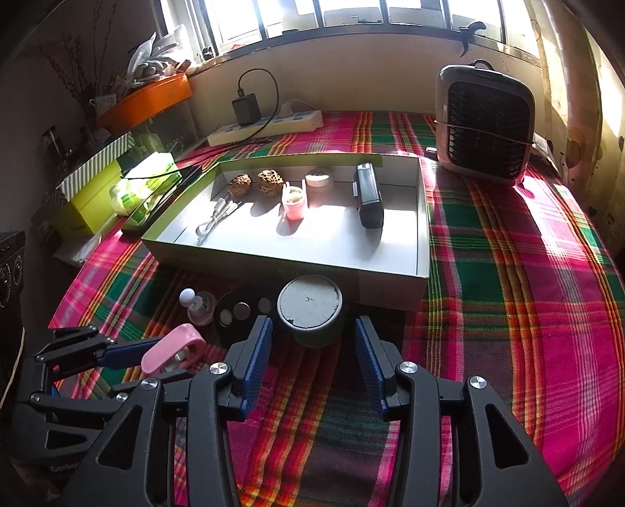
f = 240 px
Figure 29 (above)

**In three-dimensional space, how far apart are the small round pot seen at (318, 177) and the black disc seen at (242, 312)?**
0.154 m

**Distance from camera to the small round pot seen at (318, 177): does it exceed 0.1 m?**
yes

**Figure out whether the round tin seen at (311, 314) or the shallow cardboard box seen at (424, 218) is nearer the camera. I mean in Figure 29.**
the round tin

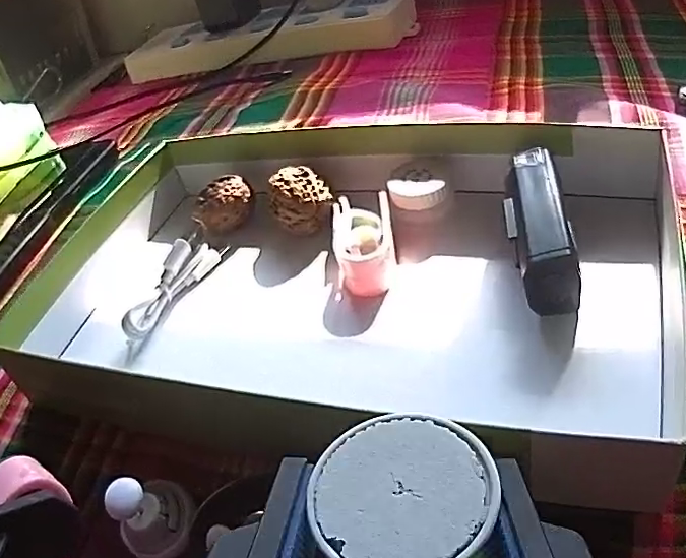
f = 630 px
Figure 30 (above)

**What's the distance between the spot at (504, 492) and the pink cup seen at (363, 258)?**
0.135 m

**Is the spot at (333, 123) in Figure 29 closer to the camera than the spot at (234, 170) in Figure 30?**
no

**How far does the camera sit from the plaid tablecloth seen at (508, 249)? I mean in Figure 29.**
0.152 m

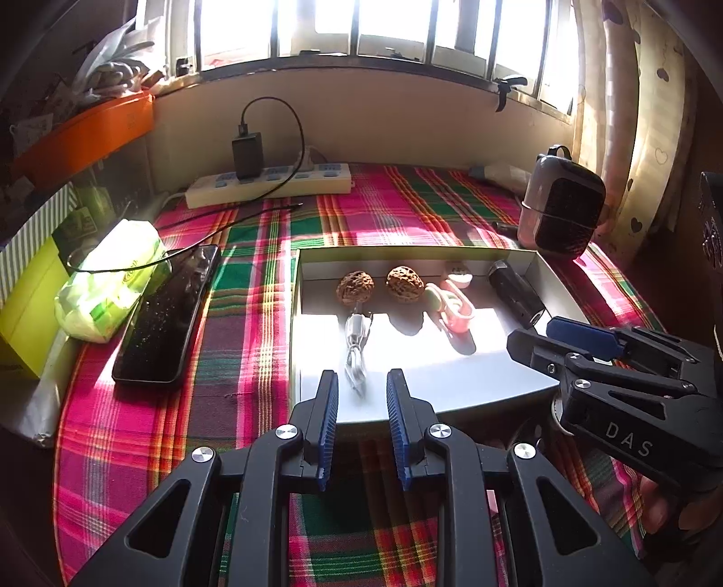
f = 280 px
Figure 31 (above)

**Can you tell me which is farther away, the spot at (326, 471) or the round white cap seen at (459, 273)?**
the round white cap seen at (459, 273)

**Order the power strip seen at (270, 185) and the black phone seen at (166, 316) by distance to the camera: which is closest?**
the black phone

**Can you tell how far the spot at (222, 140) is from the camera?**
0.391 m

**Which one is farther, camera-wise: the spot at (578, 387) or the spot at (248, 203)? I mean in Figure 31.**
the spot at (248, 203)

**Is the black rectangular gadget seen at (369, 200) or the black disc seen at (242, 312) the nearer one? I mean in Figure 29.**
the black disc

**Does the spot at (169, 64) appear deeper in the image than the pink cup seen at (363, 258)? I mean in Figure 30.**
yes

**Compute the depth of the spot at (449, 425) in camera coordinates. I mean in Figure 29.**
0.089 m

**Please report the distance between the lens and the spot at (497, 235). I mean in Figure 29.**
0.164 m

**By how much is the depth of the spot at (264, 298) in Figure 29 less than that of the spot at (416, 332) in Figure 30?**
0.076 m

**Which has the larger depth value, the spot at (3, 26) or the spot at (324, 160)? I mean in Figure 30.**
the spot at (3, 26)

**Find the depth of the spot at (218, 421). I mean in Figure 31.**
0.153 m

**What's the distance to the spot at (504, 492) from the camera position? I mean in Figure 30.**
0.101 m

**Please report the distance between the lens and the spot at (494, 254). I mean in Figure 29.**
0.152 m

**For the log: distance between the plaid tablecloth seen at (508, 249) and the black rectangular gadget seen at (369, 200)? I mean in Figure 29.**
0.129 m

